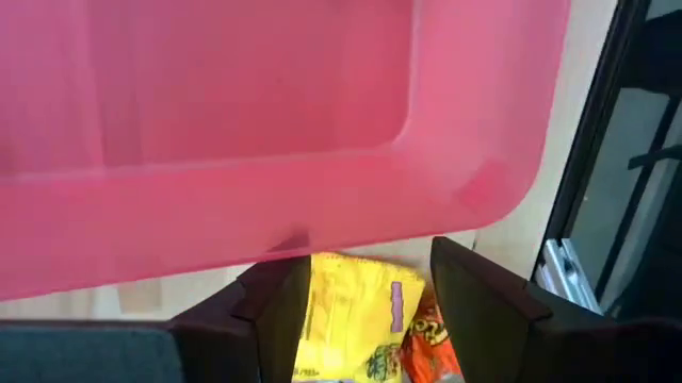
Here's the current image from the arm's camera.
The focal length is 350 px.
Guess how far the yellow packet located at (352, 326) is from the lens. Around 16.6 centimetres.
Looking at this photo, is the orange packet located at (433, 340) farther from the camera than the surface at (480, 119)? Yes.
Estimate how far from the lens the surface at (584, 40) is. Around 17.3 centimetres.
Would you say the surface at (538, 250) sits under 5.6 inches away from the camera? No.
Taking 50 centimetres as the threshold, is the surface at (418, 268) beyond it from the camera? No.
